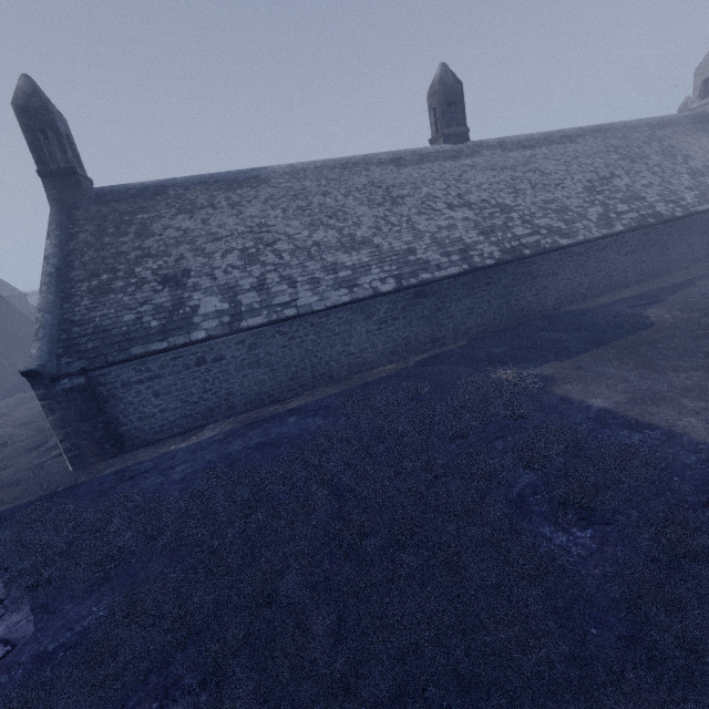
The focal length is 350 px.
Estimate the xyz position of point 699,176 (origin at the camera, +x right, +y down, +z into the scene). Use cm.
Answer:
(2005, -1033, 2059)

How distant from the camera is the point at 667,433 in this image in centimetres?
690

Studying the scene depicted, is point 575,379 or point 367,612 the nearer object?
point 367,612

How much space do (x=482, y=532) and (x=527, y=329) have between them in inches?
456

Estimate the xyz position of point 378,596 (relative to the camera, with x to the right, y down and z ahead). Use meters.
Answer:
(0.30, 3.09, 4.53)

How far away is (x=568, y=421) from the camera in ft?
24.4

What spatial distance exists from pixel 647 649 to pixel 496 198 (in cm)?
1795

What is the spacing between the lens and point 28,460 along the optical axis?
12.2 m

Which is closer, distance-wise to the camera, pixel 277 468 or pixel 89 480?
pixel 277 468

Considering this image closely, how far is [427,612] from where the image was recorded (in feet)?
13.5

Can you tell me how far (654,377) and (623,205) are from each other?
13632mm

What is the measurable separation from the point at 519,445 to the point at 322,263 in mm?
9687

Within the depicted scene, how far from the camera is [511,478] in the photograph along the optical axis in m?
6.60

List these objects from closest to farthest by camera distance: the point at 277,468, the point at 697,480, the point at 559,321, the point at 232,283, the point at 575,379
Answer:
the point at 697,480, the point at 277,468, the point at 575,379, the point at 232,283, the point at 559,321

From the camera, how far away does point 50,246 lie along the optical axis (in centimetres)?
1257

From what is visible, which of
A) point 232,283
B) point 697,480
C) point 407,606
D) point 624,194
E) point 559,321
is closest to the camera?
point 407,606

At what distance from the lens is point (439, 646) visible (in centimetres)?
399

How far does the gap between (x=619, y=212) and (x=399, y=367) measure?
14.4 meters

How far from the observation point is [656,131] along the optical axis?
78.0ft

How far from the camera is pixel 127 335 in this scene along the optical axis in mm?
11133

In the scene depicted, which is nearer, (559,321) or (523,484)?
(523,484)

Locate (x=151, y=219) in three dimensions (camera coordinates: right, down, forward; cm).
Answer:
(-808, -535, 1409)

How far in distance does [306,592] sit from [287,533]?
133cm
